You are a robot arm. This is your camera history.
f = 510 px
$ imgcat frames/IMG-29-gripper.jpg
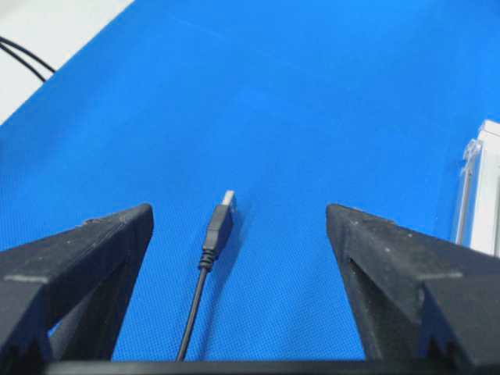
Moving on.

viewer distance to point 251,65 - 35 cm
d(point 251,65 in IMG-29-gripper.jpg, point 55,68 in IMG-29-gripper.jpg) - 13 cm
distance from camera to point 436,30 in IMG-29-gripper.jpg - 41 cm
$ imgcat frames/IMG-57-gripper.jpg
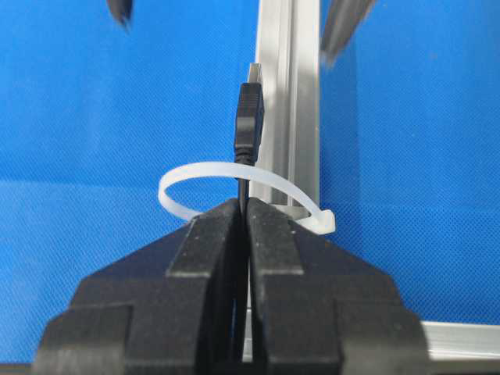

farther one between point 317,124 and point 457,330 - Point 317,124
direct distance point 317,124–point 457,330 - 10 cm
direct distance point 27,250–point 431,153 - 19 cm
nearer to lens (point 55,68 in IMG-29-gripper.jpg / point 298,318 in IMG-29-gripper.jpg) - Point 298,318 in IMG-29-gripper.jpg
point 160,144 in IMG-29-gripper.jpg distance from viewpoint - 30 cm
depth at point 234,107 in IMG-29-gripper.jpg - 32 cm
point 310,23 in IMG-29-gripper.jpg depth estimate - 39 cm
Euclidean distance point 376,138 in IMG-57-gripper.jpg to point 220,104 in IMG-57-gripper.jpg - 8 cm
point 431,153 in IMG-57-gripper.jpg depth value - 24 cm
